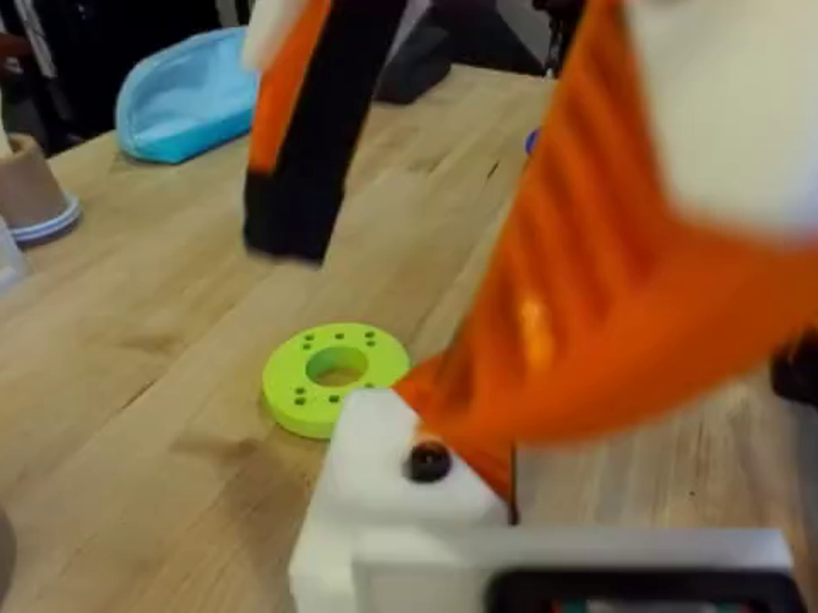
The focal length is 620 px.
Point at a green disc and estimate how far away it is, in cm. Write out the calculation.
Location: (339, 358)
Edges: (272, 417), (379, 330)
Apparent span = √((379 - 272)² + (417 - 330)²) = 138 px
Real span ≈ 8.7 cm
Depth = focal length × real span / apparent span = 620 × 8.7 / 138 = 39.1 cm
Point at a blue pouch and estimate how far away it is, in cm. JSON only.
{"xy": [188, 94], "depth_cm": 63.3}
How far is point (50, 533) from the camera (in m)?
0.305
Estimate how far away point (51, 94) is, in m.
2.136
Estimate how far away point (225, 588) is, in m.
0.288
